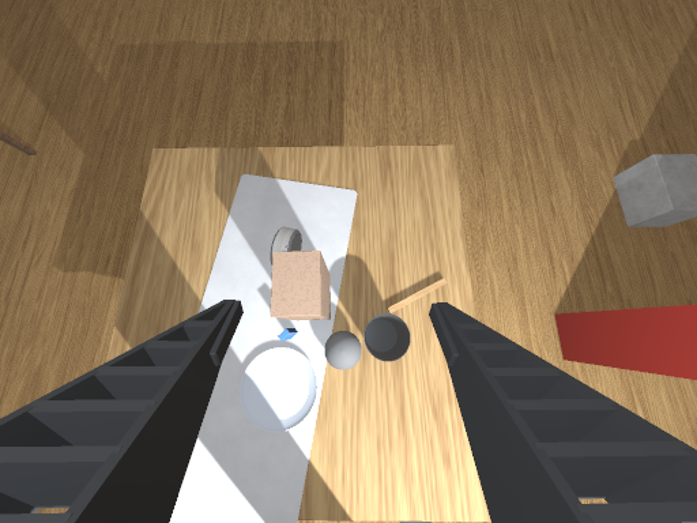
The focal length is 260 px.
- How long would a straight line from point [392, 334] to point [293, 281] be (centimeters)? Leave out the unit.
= 24.5
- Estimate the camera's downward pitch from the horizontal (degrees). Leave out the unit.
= 75
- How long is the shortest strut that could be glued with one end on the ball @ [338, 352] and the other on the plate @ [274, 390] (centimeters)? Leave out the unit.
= 3.5
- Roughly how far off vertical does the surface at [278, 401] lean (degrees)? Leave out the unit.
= 90
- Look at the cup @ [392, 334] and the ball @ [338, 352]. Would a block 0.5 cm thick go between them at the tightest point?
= Yep
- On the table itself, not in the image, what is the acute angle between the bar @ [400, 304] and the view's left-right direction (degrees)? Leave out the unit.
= 28
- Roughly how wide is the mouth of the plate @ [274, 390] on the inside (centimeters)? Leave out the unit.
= 13.8
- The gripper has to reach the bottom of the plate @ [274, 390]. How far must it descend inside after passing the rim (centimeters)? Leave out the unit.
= 0.9
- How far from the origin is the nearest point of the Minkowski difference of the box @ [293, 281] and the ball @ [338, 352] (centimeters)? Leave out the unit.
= 2.7
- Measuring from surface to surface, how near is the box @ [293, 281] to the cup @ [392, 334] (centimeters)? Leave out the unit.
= 6.6
